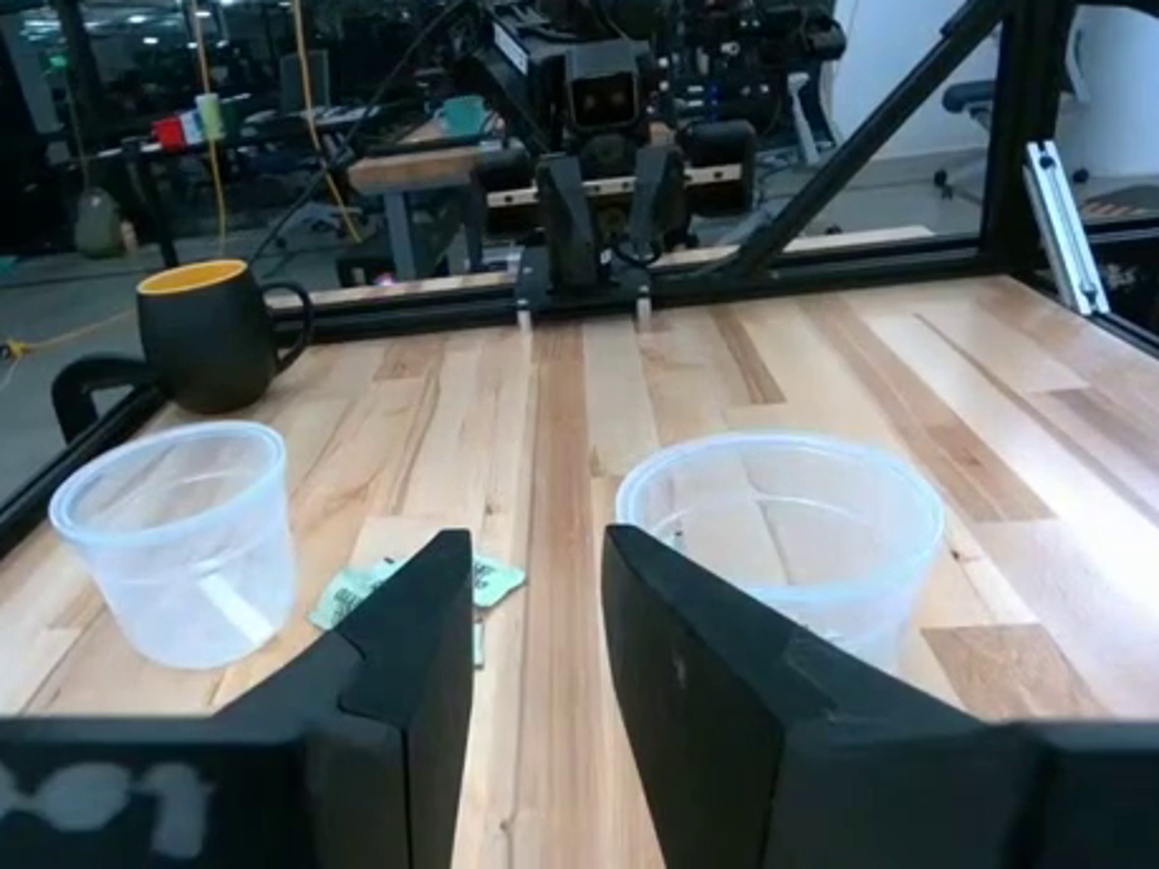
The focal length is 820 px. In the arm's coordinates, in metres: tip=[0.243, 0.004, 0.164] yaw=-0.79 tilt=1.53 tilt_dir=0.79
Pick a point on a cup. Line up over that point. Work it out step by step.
Cup: pixel (208, 476)
Spot straight below the gripper: below the image
Offset right in the image ≈ -0.160 m
Offset up in the image ≈ 0.279 m
Image right, in the arm's axes = (cos(yaw), sin(yaw)) = (cos(-0.79), sin(-0.79)) = (0.704, -0.710)
Image up, in the arm's axes = (-sin(yaw), cos(yaw)) = (0.710, 0.704)
Move = offset right × image right + offset up × image up = -0.160 × (0.704, -0.710) + 0.279 × (0.710, 0.704) = (0.085, 0.310) m
Goal = tip + move = (0.243, 0.004) + (0.085, 0.310) = (0.328, 0.314) m
Length of the move = √(0.085² + 0.310²) = 0.321 m
Lined up to begin with (within 0.02 m)? 0.321 ≥ 0.02, so no
